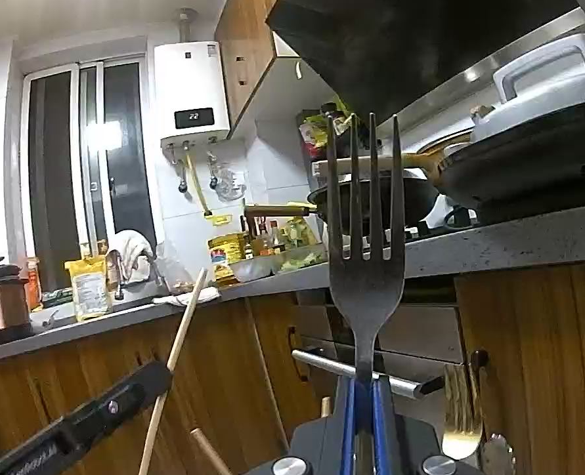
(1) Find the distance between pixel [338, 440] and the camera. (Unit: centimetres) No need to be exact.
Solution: 8
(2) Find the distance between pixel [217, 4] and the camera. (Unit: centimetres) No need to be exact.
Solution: 195
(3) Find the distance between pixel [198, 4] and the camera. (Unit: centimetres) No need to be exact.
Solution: 196
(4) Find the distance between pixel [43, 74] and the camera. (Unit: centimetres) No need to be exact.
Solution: 191
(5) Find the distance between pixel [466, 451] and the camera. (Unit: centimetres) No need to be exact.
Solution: 19
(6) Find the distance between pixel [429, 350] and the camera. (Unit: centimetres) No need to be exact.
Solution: 50
